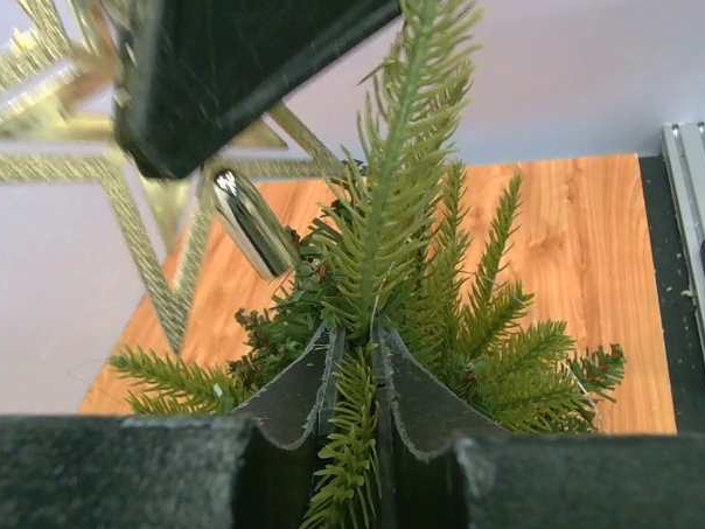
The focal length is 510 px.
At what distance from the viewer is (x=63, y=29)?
0.077 metres

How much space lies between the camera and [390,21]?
0.109m

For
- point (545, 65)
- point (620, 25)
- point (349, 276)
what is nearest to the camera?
point (349, 276)

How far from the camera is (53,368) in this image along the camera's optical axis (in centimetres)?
65.4

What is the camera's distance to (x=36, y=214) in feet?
2.091

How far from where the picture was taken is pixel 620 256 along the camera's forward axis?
0.573 meters

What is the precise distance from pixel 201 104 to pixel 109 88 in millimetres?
15

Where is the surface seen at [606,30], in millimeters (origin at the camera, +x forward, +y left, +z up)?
(606, -310, 285)

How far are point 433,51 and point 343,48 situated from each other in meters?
0.018

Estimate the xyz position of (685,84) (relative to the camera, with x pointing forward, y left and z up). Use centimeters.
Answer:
(63.1, -42.6, 23.0)

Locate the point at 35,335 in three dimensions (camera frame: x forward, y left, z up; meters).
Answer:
(0.633, 0.396, -0.089)

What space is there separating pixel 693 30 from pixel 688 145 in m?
0.141

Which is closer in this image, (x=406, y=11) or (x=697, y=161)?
(x=406, y=11)

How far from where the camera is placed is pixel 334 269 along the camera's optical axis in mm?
126

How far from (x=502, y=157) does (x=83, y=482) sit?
81.1cm

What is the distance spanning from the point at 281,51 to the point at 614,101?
0.706 metres

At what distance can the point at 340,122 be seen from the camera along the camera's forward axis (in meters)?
0.808

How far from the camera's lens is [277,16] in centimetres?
9.3

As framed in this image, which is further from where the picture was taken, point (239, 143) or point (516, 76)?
point (516, 76)

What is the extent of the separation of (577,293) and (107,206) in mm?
644

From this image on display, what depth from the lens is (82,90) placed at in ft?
0.263

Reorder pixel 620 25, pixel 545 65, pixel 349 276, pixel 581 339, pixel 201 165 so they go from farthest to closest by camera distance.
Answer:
pixel 545 65, pixel 620 25, pixel 581 339, pixel 349 276, pixel 201 165

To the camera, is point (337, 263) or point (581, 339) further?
point (581, 339)
